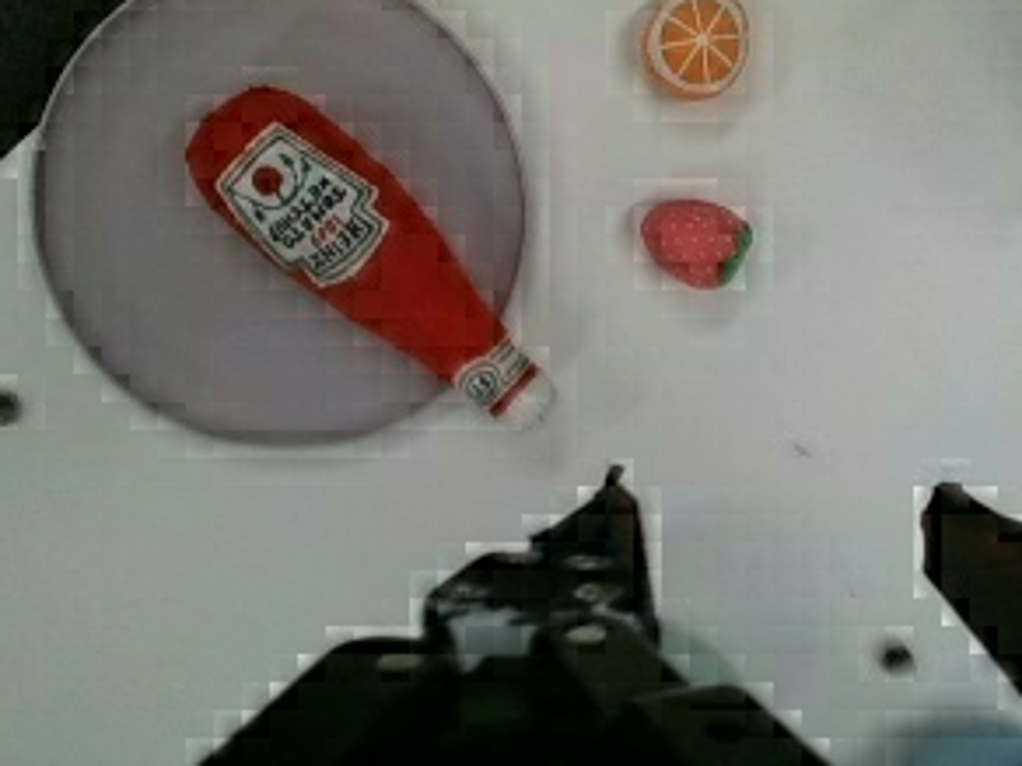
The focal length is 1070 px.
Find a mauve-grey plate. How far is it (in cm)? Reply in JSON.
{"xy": [138, 309], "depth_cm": 52.9}
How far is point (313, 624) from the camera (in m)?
0.553
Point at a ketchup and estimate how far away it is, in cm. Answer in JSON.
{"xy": [355, 250], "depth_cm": 48.8}
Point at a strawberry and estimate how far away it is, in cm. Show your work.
Location: (691, 243)
Opposite edges: (644, 215), (737, 262)
Apparent span = sqrt((737 - 644)**2 + (262 - 215)**2) = 104 px
Real span ~ 5.3 cm
Distance = focal length * real span / apparent span = 1070 * 5.3 / 104 = 54.5 cm
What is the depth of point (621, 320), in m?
0.551
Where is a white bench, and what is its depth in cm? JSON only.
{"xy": [904, 330], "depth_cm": 55.2}
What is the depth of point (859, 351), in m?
0.552
